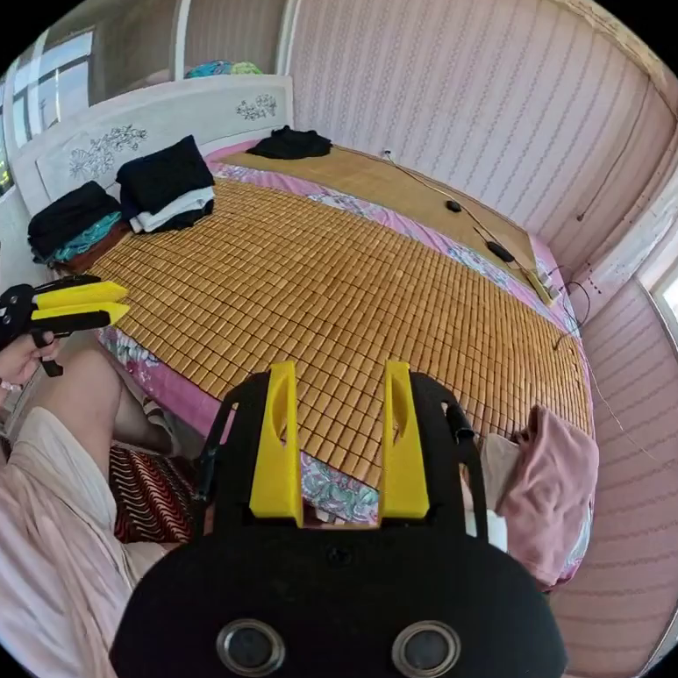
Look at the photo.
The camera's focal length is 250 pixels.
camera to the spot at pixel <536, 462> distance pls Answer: 34.6 cm, roughly.
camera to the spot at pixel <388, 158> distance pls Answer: 157.2 cm, roughly.
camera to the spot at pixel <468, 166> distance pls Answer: 135.4 cm, roughly.
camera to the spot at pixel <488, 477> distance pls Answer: 39.2 cm, roughly.
